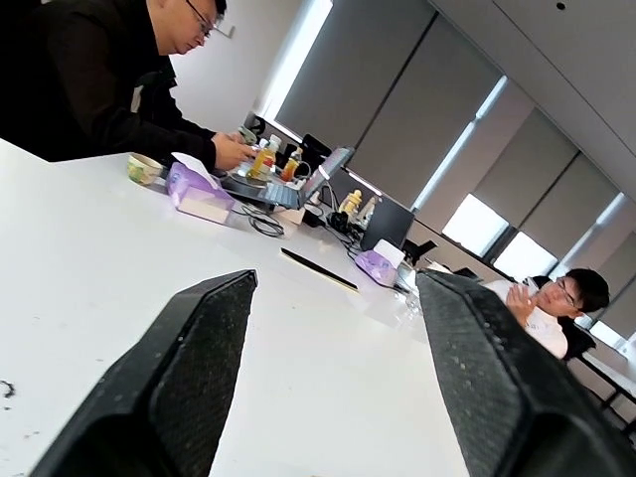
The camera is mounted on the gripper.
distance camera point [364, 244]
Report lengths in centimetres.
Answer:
Approximately 112.2 centimetres.
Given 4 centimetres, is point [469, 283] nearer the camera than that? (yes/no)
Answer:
No.
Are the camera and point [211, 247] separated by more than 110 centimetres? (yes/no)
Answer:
No.
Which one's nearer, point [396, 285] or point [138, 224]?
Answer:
Point [138, 224].
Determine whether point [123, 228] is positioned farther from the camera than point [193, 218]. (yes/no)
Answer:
No.
